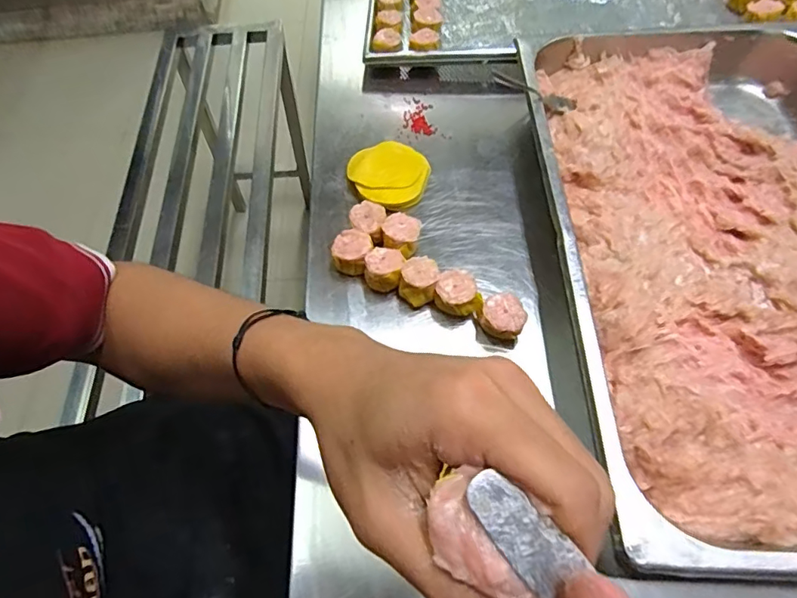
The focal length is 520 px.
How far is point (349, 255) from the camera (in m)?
0.490
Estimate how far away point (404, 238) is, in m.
0.494
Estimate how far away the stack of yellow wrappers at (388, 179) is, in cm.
56.7
